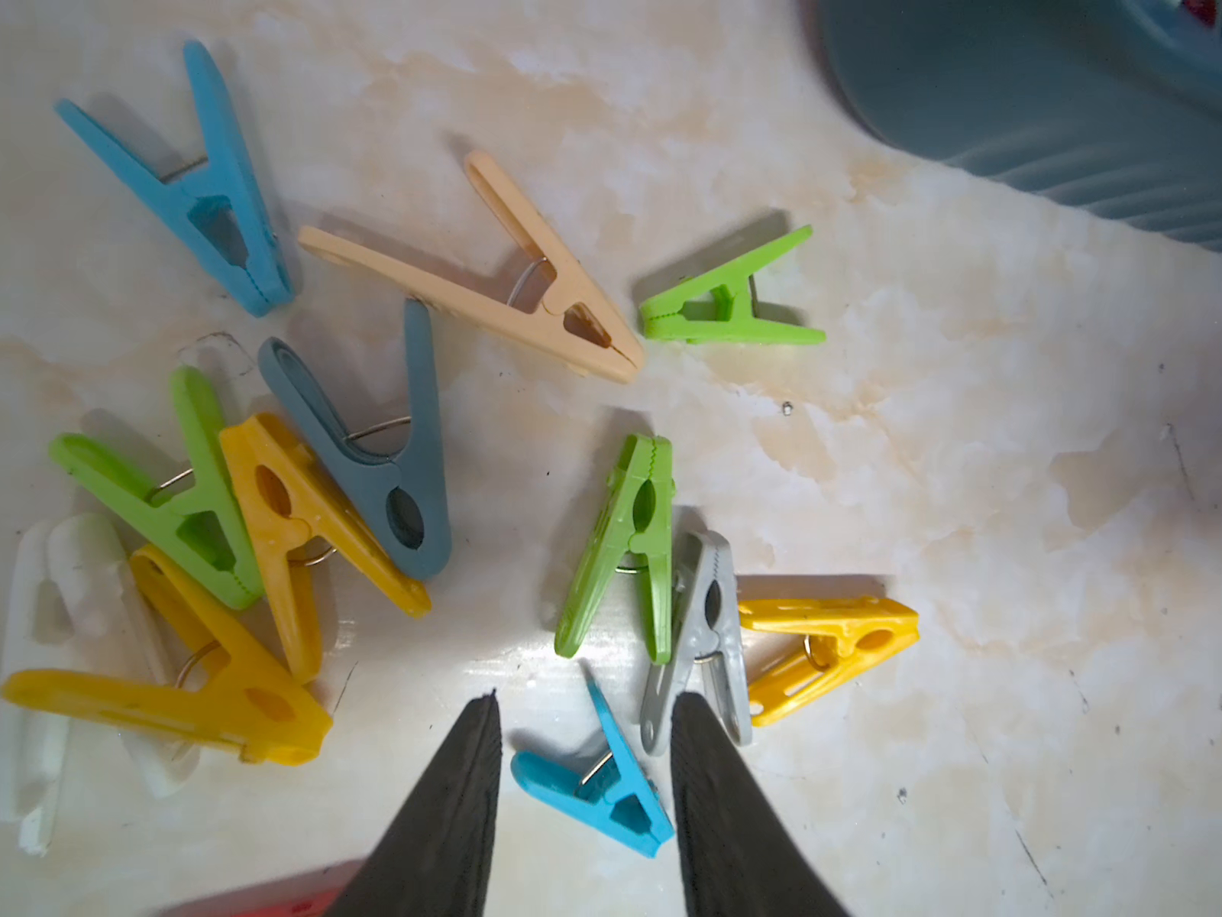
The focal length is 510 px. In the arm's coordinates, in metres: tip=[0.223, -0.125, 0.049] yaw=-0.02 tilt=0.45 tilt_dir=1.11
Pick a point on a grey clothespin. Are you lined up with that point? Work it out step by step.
Grey clothespin: pixel (694, 634)
Where the gripper would land: (544, 638)
Offset right in the image: about 0.037 m
Offset up in the image: about 0.003 m
Image right, in the arm's axes = (cos(yaw), sin(yaw)) = (cos(-0.02), sin(-0.02)) = (1.000, -0.020)
Image up, in the arm's axes = (-sin(yaw), cos(yaw)) = (0.020, 1.000)
Move = offset right * image right + offset up * image up = 0.037 * (1.000, -0.020) + 0.003 * (0.020, 1.000) = (0.037, 0.002) m
Goal = tip + move = (0.223, -0.125) + (0.037, 0.002) = (0.260, -0.123) m
Distance to move = sqrt(0.037^2 + 0.002^2) = 0.037 m
Lined up (within 0.02 m)? 0.037 >= 0.02, so no
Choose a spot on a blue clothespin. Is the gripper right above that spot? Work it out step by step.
Blue clothespin: pixel (599, 790)
Where the gripper would land: (544, 638)
Offset right in the image: about 0.013 m
Offset up in the image: about -0.037 m
Image right, in the arm's axes = (cos(yaw), sin(yaw)) = (cos(-0.02), sin(-0.02)) = (1.000, -0.020)
Image up, in the arm's axes = (-sin(yaw), cos(yaw)) = (0.020, 1.000)
Move = offset right * image right + offset up * image up = 0.013 * (1.000, -0.020) + (-0.037) * (0.020, 1.000) = (0.012, -0.037) m
Goal = tip + move = (0.223, -0.125) + (0.012, -0.037) = (0.235, -0.162) m
Distance to move = sqrt(0.012^2 + (-0.037)^2) = 0.039 m
Lined up (within 0.02 m)? 0.039 >= 0.02, so no
